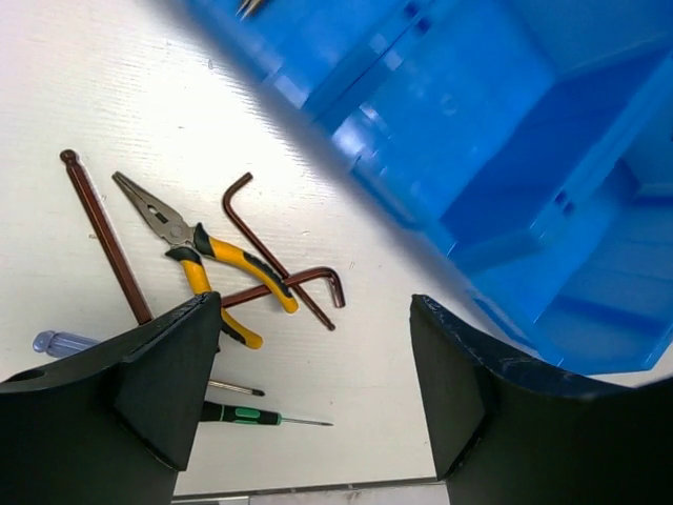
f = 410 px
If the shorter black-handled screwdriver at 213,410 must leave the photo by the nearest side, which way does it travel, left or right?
left
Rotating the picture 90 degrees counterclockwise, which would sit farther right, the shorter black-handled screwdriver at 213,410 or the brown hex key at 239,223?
the shorter black-handled screwdriver
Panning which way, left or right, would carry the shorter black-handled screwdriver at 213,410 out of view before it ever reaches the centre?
right
